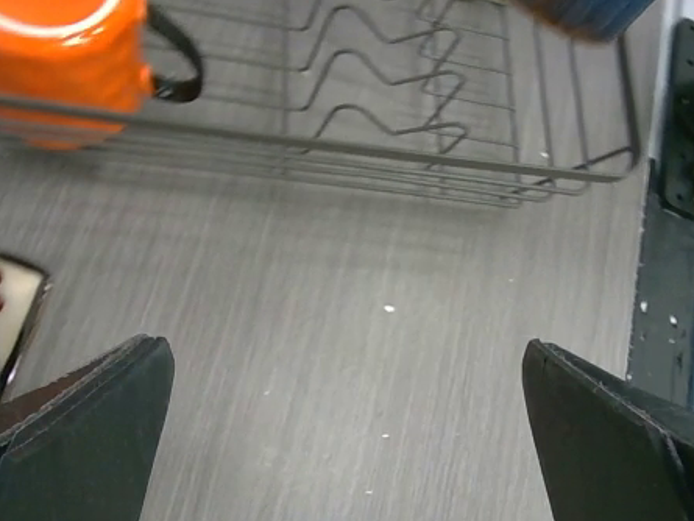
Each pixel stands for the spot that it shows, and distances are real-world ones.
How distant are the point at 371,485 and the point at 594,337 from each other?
0.200 m

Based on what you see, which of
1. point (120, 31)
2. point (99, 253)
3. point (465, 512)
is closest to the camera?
point (120, 31)

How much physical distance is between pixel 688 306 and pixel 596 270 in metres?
0.087

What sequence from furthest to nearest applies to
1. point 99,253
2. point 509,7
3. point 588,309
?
point 509,7 > point 588,309 > point 99,253

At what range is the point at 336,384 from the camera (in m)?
0.373

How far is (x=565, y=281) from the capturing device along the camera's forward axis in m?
0.446

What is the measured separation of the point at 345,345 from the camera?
382 mm

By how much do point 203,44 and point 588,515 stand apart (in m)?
0.381

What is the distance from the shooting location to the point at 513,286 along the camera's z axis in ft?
1.417

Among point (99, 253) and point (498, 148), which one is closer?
point (99, 253)

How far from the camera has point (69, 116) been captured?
278 mm

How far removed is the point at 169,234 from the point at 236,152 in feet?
0.230

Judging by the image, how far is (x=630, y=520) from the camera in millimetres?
92

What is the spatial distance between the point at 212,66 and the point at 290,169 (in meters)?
0.086

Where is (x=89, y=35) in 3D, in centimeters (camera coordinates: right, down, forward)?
(-11.3, -9.9, 27.2)

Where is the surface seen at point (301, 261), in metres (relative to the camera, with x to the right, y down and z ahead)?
(-0.028, 0.001, 0.389)

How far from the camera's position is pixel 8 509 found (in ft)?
0.259

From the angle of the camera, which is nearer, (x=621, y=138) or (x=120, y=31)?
(x=120, y=31)

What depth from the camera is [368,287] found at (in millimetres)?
397

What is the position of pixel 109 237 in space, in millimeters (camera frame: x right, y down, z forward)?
(-137, -13, 357)

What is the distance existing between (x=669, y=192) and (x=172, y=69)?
394 millimetres

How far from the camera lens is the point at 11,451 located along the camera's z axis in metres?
0.080

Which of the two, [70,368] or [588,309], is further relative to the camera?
[588,309]
